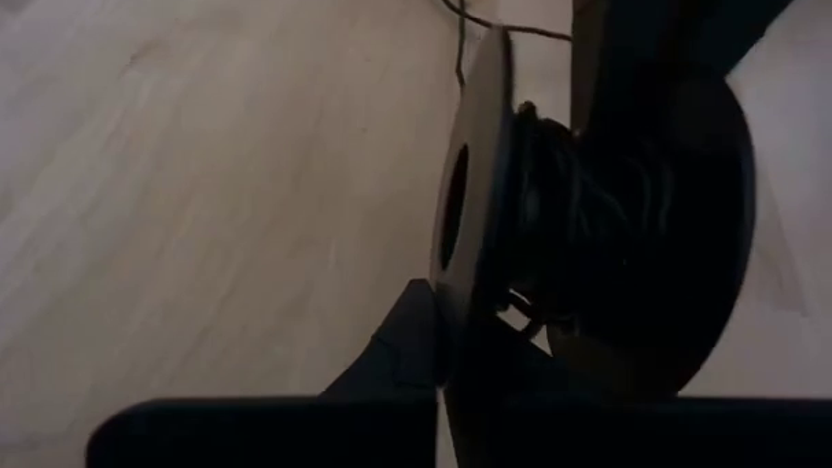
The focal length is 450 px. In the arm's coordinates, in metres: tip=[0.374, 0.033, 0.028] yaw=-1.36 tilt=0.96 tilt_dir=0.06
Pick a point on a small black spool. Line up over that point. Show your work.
Small black spool: at (595, 227)
Spot straight below the gripper: (436, 302)
Gap right in the image ≈ 0.017 m
Gap up in the image ≈ -0.004 m
Image right, in the arm's axes = (cos(yaw), sin(yaw)) = (cos(-1.36), sin(-1.36)) = (0.209, -0.978)
Image up, in the arm's axes = (-sin(yaw), cos(yaw)) = (0.978, 0.209)
Move = gap right * image right + gap up * image up = 0.017 * (0.209, -0.978) + (-0.004) * (0.978, 0.209) = (0.000, -0.017) m
Goal = tip + move = (0.374, 0.033) + (0.000, -0.017) = (0.374, 0.016) m
Distance to move = sqrt(0.000^2 + (-0.017)^2) = 0.017 m
Lined up before the move (within 0.02 m)? 0.017 < 0.02, so yes
